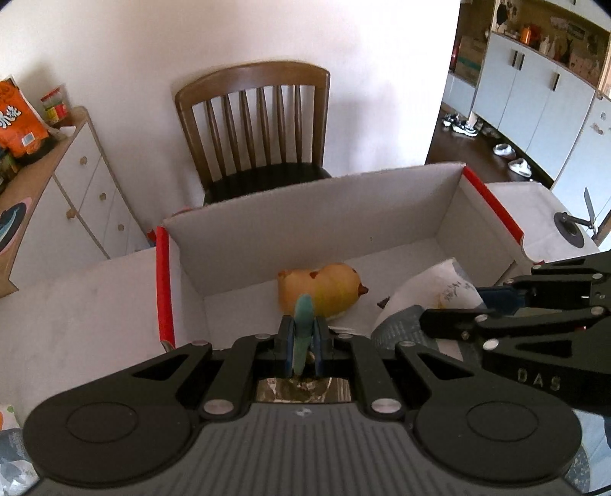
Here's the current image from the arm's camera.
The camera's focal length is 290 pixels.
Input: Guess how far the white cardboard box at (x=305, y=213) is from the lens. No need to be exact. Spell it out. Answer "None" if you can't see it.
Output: two hundred twenty-six millimetres
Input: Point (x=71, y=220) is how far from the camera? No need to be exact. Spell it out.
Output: four hundred sixty-five millimetres
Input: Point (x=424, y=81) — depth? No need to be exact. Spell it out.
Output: seven hundred four millimetres
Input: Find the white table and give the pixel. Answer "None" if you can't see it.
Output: (x=76, y=312)
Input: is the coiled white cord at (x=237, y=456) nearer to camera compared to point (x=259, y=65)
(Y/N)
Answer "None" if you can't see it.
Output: None
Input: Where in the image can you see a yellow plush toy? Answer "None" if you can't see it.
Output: (x=328, y=287)
